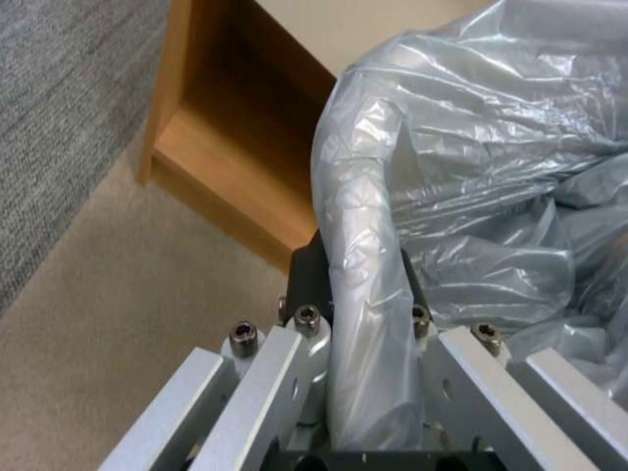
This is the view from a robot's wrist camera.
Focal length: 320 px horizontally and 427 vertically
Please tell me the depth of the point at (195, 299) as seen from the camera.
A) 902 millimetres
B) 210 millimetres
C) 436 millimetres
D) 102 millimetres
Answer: C
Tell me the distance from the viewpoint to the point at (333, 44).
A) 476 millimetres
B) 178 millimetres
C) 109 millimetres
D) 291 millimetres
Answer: D
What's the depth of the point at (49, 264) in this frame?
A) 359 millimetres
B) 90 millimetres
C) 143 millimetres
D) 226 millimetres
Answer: A
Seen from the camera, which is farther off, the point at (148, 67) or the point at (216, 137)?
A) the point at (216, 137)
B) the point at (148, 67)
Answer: B
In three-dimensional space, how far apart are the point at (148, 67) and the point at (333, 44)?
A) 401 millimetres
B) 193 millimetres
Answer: A
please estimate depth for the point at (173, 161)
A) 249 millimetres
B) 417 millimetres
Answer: B
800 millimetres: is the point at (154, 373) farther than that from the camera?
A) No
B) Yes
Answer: A
